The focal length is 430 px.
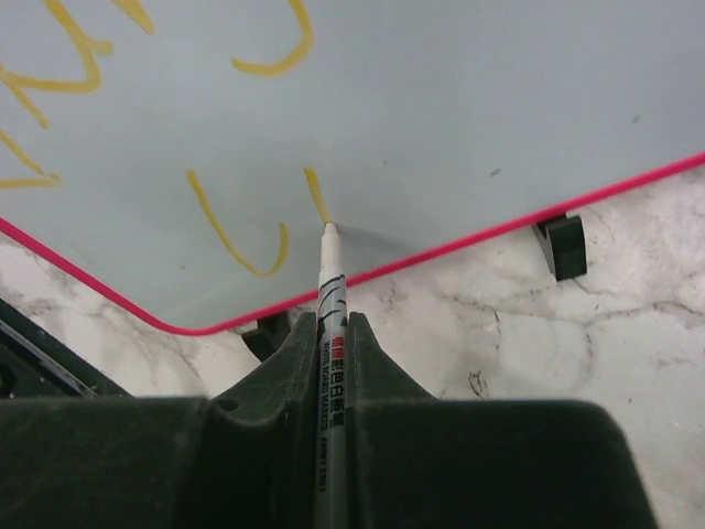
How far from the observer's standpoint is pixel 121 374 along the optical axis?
0.290 m

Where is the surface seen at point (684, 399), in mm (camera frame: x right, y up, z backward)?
(145, -58, -188)

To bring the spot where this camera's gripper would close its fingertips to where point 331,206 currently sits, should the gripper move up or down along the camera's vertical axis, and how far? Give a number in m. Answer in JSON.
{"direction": "up", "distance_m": 0.046}

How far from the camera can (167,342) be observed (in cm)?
27.7

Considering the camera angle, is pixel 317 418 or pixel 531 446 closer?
pixel 531 446

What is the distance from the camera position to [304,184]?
0.182 m

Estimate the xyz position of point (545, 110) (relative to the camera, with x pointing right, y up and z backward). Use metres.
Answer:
(0.073, 0.060, -0.166)

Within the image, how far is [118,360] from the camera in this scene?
0.291 metres

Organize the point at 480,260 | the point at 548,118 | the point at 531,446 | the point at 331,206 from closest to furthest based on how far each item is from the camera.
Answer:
the point at 531,446, the point at 548,118, the point at 331,206, the point at 480,260

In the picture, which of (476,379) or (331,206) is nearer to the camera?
(331,206)

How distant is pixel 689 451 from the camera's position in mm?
188

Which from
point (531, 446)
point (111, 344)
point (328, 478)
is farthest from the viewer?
point (111, 344)

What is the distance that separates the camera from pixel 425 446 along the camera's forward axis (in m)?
0.033

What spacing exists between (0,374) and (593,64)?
0.418 metres

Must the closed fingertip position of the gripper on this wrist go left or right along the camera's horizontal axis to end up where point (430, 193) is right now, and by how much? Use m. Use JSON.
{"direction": "right", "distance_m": 0.039}

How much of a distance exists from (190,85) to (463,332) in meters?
0.163

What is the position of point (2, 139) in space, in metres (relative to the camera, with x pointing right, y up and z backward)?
(-0.123, 0.044, -0.149)

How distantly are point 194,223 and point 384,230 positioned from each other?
8.5cm

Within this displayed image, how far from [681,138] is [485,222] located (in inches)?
3.16

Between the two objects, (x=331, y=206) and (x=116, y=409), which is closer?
(x=116, y=409)

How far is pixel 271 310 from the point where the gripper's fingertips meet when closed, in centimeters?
8.4

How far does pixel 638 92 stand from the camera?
0.154 m

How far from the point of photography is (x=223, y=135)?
0.162m

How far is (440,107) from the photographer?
16.2 centimetres

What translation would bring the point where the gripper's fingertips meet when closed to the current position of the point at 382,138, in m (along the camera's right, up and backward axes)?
(0.017, 0.070, -0.021)

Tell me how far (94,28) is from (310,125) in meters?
0.074

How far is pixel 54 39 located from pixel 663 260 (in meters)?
0.248
